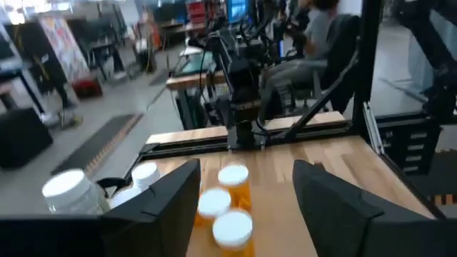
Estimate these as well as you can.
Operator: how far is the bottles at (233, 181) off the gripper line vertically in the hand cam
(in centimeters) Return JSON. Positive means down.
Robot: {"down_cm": 12.1}
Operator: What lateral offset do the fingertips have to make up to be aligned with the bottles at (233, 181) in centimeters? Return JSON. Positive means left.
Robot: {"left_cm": 0.5}
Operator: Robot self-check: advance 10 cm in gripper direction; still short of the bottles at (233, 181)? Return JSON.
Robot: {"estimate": true}
